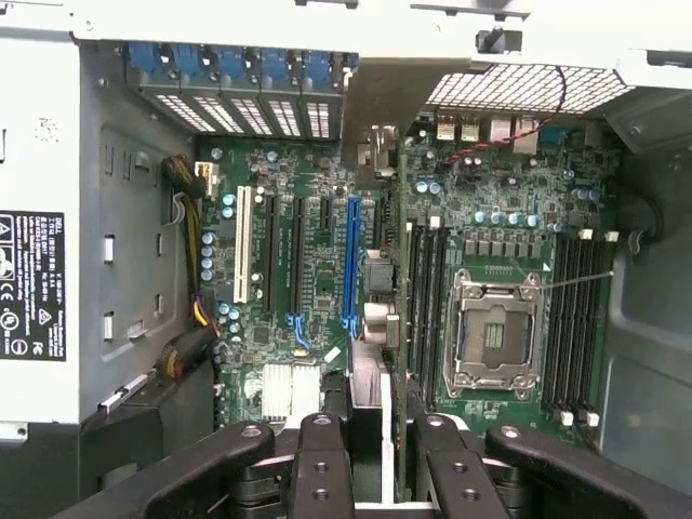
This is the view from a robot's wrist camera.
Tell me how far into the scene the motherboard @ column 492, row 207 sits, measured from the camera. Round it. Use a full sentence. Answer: In this image, the depth of the motherboard @ column 492, row 207 is roughly 13 in.
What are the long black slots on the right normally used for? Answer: They are normally used for plugging in memory modules.
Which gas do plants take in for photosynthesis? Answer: Carbon dioxide
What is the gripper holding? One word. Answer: Card
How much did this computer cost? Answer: The photo can't tell us what it cost.
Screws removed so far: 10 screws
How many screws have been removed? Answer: 10 screws have been removed so far.
